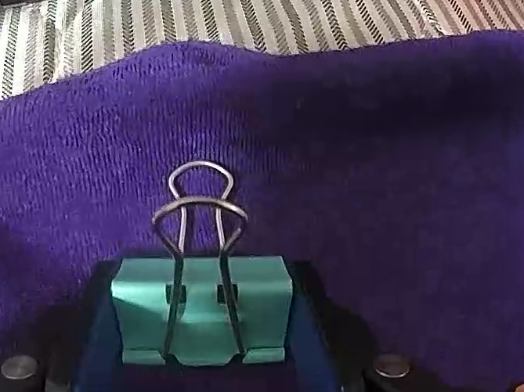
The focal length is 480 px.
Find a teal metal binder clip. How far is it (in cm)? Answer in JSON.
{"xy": [187, 311], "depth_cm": 10.7}
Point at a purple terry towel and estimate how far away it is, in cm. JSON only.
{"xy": [470, 194], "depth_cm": 13.6}
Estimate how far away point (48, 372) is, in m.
0.077
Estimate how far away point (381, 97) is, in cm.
12.8
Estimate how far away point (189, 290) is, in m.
0.108
